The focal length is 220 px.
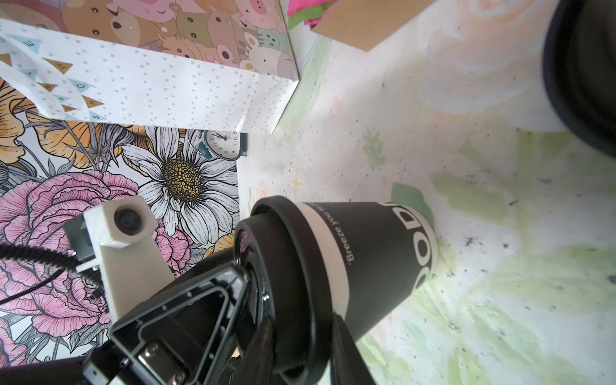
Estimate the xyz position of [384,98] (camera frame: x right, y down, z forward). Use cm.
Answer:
(6.7, -7.8, 17.7)

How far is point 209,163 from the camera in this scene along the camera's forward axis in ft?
1.907

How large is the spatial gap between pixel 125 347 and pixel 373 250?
0.468 ft

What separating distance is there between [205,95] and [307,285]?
25.2 centimetres

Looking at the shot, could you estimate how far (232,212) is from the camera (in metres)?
0.630

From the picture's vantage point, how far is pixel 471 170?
0.132 metres

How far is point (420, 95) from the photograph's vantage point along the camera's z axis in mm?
153

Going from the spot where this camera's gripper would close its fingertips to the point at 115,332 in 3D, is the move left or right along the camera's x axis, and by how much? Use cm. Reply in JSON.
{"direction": "left", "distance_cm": 10.4}

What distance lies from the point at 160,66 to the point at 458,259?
29.9cm

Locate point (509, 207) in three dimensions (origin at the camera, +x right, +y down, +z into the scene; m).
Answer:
(0.114, 0.003, 0.119)

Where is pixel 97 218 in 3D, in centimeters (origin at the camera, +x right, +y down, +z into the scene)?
(-13.6, 1.1, 14.3)

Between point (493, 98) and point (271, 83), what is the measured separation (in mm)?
220

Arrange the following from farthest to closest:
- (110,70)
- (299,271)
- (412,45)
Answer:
(110,70) > (412,45) > (299,271)

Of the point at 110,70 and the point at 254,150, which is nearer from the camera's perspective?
the point at 110,70

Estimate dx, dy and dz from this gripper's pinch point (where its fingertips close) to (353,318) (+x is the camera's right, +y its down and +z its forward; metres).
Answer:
(0.024, 0.001, 0.007)

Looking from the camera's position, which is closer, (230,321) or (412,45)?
(230,321)

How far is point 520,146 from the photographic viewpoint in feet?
0.369

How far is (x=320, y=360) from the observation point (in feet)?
0.288

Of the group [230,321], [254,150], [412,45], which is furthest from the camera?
[254,150]

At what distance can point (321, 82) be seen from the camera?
24.2cm

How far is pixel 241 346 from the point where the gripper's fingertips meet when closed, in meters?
0.047

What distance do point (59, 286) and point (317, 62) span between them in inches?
26.21

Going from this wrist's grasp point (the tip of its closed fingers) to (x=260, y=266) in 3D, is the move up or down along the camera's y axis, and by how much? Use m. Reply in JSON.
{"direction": "up", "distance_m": 0.023}

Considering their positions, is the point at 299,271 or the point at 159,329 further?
the point at 159,329

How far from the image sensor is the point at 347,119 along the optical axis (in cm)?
21.4

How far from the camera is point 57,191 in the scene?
0.442 meters

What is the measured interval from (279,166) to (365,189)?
183mm
